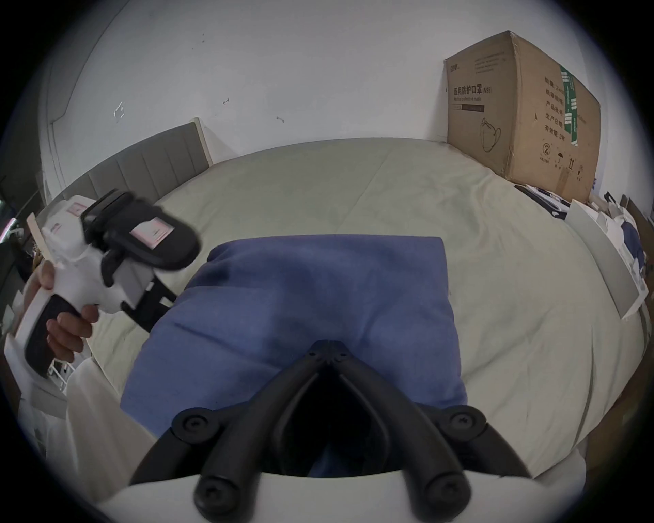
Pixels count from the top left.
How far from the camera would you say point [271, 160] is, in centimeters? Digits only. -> 66.0
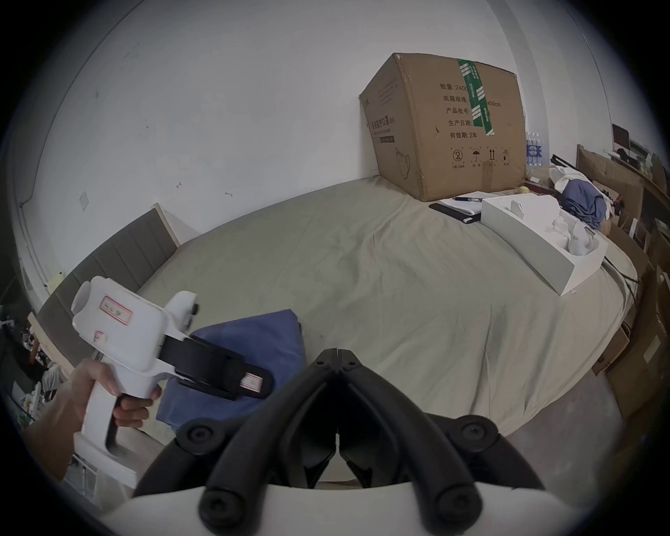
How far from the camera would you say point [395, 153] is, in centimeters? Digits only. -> 69.8
